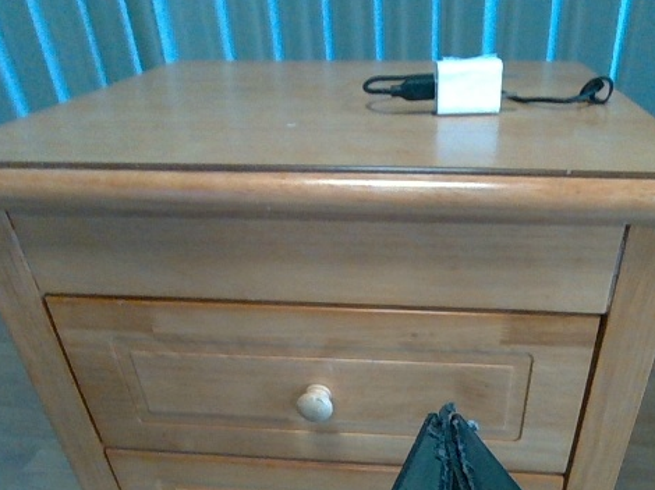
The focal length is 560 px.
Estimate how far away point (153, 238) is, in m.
0.340
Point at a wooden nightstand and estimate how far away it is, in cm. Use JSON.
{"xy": [250, 267], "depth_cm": 34.5}
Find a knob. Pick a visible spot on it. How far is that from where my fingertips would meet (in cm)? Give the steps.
Where the fingertips would meet: at (428, 427), depth ≈ 10.0 cm
Knob: at (315, 407), depth ≈ 38.4 cm
Ahead = object depth - fingertip depth = 38.4 - 10.0 = 28.4 cm
Right of the fingertips ≈ -5.6 cm
Down from the fingertips ≈ 4.9 cm
Total distance = sqrt(ahead^2 + right^2 + down^2) = sqrt(28.4^2 + (-5.6)^2 + 4.9^2) = 29.4 cm
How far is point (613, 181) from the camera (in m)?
0.291
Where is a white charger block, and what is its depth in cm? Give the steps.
Location: (470, 81)
Opposite edges: (436, 84), (501, 84)
Size in the image = 501 - 436 = 65 px
Real size ≈ 4.7 cm
Distance = focal length * real size / size in the image = 560 * 4.7 / 65 = 40.5 cm
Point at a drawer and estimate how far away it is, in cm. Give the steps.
Location: (176, 376)
Opposite edges: (75, 376), (581, 394)
Size in the image = sqrt((581 - 75)^2 + (394 - 376)^2) = 506 px
Real size ≈ 37.1 cm
Distance = focal length * real size / size in the image = 560 * 37.1 / 506 = 41.1 cm
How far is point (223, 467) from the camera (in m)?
0.457
